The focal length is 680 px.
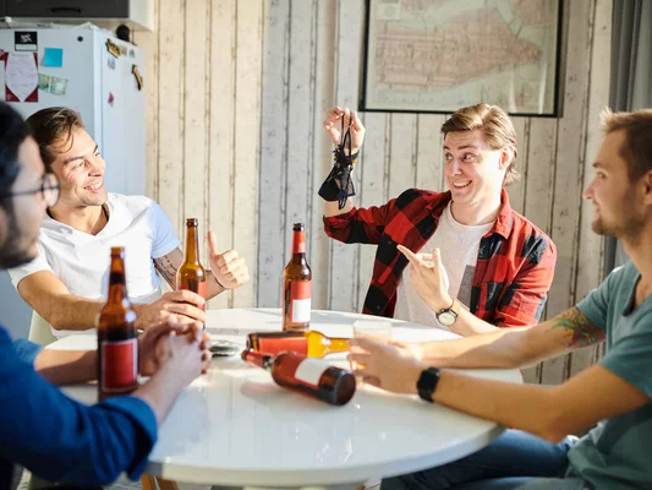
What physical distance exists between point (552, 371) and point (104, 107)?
2533 millimetres

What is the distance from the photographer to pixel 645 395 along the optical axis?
1.04m

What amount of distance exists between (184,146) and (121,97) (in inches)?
17.5

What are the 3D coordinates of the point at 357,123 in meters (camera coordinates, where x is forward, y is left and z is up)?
(2.33, -0.11, 0.42)

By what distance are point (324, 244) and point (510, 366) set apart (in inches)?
84.8

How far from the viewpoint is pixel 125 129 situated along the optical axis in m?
3.30

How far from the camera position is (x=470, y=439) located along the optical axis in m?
1.05

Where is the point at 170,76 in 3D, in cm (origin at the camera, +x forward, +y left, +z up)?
(354, 81, 88)

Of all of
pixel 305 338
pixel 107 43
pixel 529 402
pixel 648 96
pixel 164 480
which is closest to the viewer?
pixel 529 402

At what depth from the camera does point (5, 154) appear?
0.94m

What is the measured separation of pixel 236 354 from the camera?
4.88 feet

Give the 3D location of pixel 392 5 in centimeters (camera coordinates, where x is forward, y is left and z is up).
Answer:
(334, -33, 118)

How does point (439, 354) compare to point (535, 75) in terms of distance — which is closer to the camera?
point (439, 354)

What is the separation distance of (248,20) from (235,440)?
2.84 m

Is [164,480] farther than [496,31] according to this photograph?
No

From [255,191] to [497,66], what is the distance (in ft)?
4.51

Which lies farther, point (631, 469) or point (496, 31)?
point (496, 31)

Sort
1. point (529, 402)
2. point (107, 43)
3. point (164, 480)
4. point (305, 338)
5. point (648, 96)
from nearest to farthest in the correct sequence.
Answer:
1. point (529, 402)
2. point (305, 338)
3. point (164, 480)
4. point (648, 96)
5. point (107, 43)

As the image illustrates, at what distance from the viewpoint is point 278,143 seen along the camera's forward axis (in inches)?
139

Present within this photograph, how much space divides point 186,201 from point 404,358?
257cm

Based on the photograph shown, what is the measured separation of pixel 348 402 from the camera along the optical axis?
1171 mm

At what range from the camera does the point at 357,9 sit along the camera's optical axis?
3365mm

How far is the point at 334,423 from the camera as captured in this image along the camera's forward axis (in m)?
1.09
